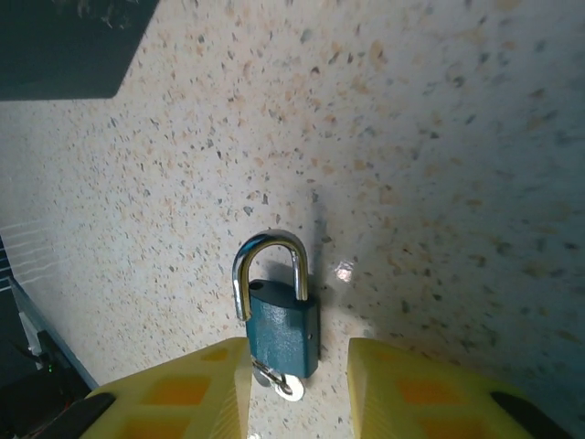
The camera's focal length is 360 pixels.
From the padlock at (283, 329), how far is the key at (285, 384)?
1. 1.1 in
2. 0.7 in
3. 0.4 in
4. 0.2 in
1
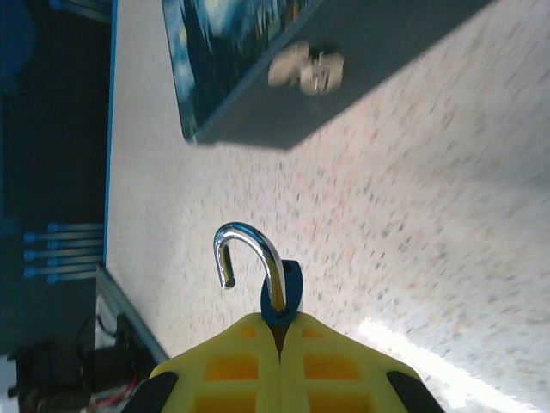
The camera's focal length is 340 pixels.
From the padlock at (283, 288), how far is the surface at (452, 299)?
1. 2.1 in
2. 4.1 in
2
